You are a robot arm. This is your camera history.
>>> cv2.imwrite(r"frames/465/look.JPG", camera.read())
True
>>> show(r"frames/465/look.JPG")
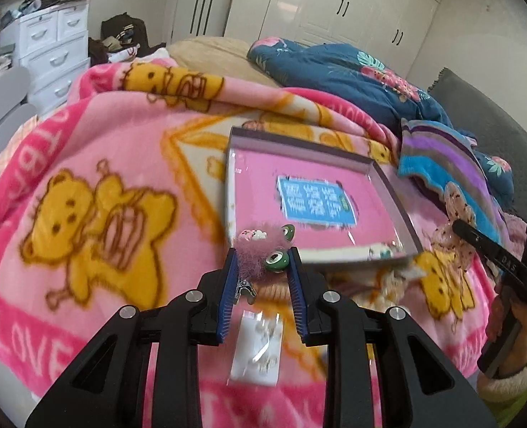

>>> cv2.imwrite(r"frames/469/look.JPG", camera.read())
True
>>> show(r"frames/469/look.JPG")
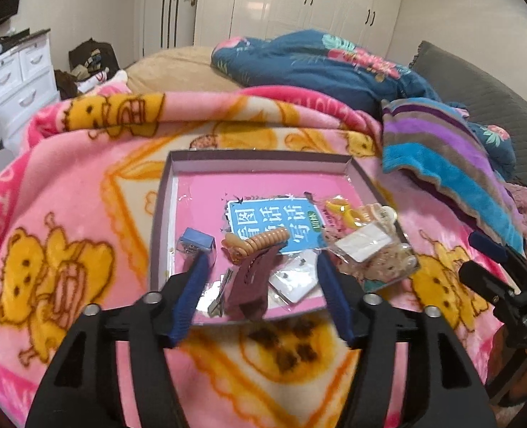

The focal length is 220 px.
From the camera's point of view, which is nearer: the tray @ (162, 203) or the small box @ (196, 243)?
the small box
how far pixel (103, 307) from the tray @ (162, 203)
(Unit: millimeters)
about 138 millimeters
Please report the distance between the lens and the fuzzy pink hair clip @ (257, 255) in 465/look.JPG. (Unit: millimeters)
about 119 millimeters
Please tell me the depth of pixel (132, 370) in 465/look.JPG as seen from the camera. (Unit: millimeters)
about 43 millimeters
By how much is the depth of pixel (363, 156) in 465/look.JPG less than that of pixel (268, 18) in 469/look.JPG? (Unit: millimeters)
1298 millimeters
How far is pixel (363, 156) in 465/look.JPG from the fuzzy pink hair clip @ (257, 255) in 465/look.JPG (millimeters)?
about 388 millimeters
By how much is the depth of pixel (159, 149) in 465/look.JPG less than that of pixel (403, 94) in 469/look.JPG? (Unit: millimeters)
190 millimeters
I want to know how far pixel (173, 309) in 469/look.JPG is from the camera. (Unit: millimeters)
about 69 millimeters
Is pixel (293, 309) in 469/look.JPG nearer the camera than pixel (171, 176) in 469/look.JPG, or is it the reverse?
pixel (293, 309) in 469/look.JPG
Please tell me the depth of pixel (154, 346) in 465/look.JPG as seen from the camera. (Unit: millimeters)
about 129 millimeters
